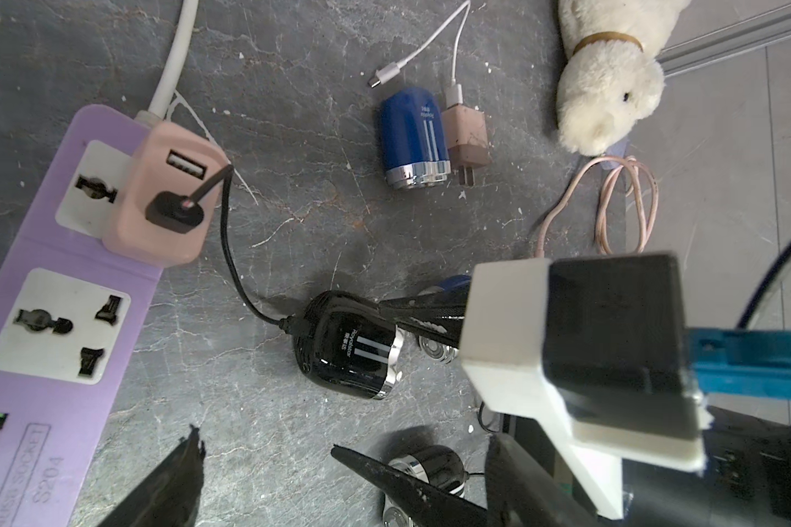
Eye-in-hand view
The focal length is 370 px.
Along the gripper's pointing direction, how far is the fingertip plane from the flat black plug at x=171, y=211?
The flat black plug at x=171, y=211 is 4.5cm ahead.
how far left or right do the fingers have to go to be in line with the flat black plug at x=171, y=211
Around 5.3cm to the left.
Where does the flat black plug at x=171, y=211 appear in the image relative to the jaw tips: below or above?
In the image, the flat black plug at x=171, y=211 is above the jaw tips.
